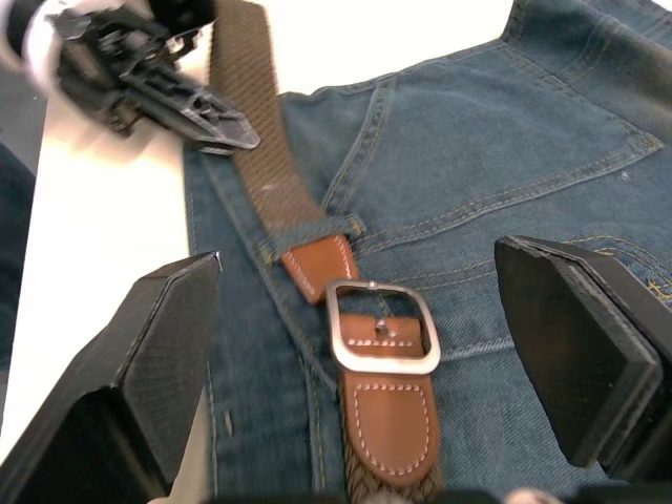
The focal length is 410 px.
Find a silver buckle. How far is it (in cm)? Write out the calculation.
Location: (349, 359)
Edge pixels: (331, 324), (435, 329)
Apparent span = sqrt((435 - 331)^2 + (329 - 324)^2) = 104 px
Physical span: about 4.0 cm
Distance from the camera = focal length * physical span / apparent span = 410 * 4.0 / 104 = 15.8 cm
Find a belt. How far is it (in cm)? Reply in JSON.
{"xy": [385, 356], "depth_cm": 15.0}
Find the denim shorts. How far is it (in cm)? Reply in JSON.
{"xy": [532, 131], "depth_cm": 26.9}
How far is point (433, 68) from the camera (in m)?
0.300
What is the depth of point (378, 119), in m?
0.271
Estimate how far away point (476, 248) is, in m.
0.209
